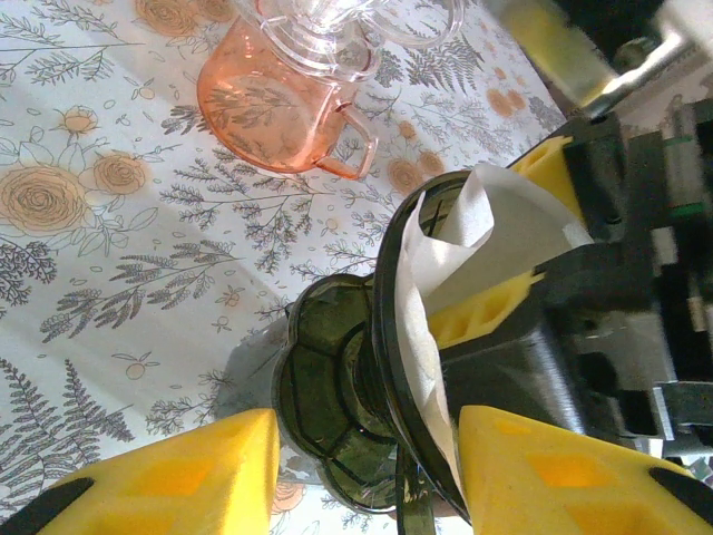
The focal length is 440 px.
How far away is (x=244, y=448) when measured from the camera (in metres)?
0.072

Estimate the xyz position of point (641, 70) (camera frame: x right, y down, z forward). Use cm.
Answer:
(5.4, -3.8, 8.3)

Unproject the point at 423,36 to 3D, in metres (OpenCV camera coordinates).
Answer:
(0.071, -0.259, 0.481)

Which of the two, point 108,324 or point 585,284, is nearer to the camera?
point 585,284

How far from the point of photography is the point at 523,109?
538 millimetres

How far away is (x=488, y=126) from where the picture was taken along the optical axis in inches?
18.95

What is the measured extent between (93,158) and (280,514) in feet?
0.737

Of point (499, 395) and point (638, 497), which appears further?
point (499, 395)

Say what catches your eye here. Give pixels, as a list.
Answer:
- pink glass cup [267, 112]
- white coffee filter [490, 223]
- clear dripper [334, 28]
- dark green dripper [334, 379]

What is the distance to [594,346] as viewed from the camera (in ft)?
0.309

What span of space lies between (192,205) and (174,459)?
0.732 ft

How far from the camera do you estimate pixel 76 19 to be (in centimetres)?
27.4

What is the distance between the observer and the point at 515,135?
19.81 inches

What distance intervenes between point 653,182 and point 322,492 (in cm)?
22.5

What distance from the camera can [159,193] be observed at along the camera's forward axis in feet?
0.854

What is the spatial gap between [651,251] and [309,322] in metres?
0.119

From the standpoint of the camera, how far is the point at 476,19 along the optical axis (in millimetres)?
566

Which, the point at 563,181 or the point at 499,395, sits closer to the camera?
the point at 499,395
